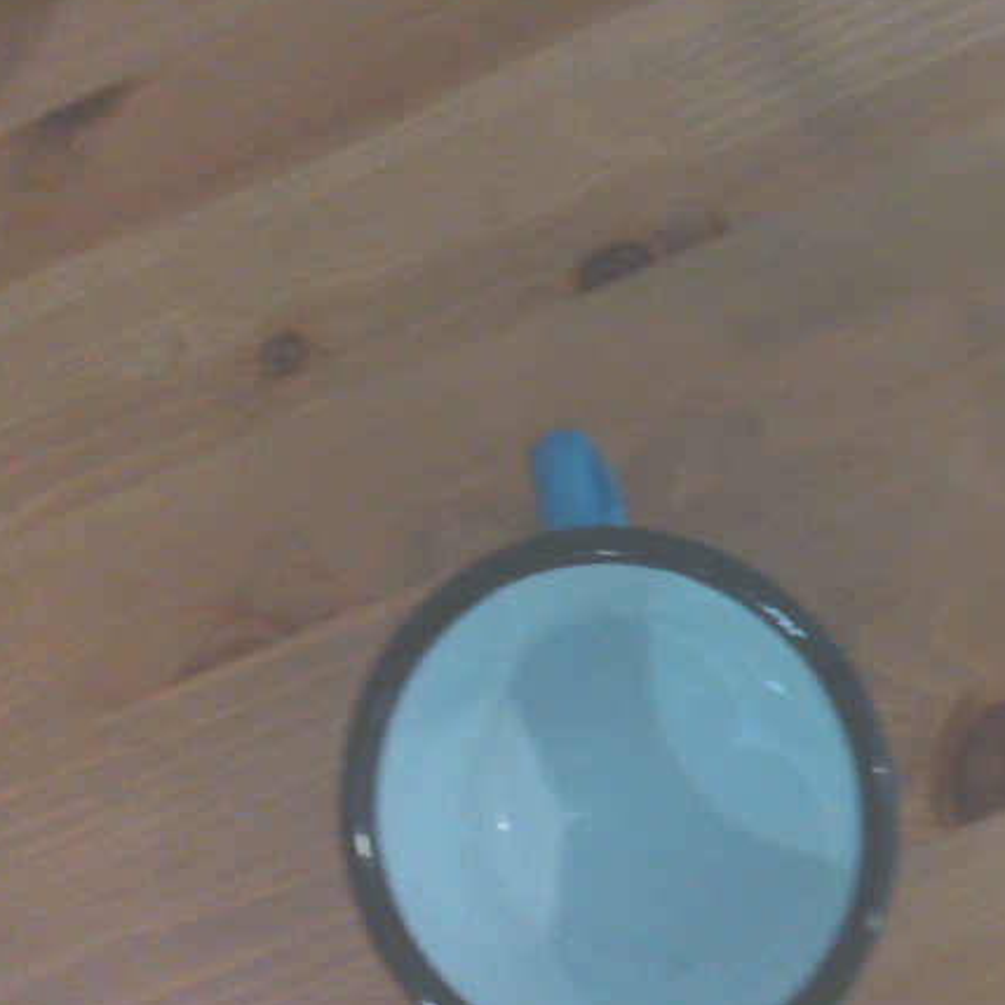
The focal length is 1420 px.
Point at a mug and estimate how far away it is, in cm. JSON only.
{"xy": [614, 808], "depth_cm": 30.6}
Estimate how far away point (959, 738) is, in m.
0.302
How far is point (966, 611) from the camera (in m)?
0.305
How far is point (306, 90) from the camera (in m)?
0.337
